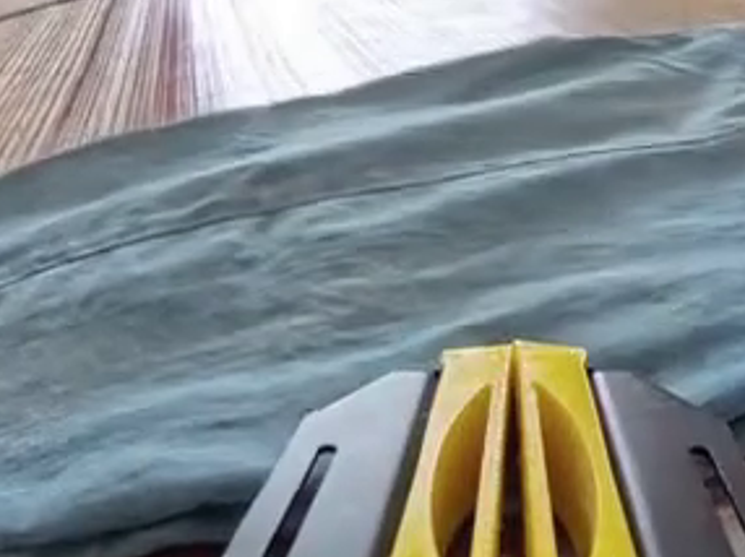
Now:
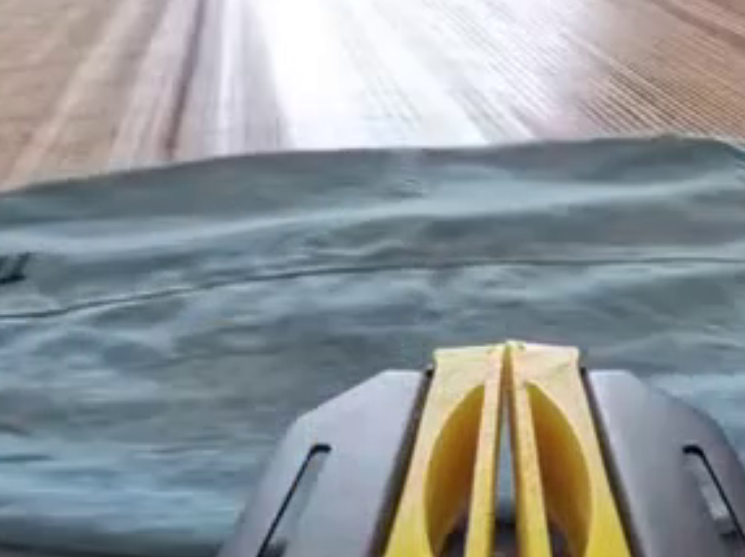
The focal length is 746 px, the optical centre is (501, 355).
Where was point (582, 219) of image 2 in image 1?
[436, 139]
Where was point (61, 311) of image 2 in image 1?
out of view
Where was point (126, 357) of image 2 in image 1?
out of view
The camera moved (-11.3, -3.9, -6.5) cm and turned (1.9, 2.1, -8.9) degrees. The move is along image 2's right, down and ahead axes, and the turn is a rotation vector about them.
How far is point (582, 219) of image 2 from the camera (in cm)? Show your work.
Same point in image 1: (436, 139)
Lens distortion: small
Without the rotation = (436, 139) rotated by (-1.9, -2.1, 8.9) degrees = (441, 155)
Disparity in x = 441 - 582 = -141 px
Pixels from centre = 441 - 501 = -60 px
Depth = (focal length × move right - pixels from centre × move ahead) / disparity = (746 × (-11.3) - (-60) × (-6.5)) / (-141) = (-8429.8 - 390) / (-141) = -8819.8 / (-141) = 62.6 cm
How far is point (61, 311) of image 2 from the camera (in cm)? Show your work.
Same point in image 1: out of view, so can't triangulate
Depth ≈ 45.7 cm
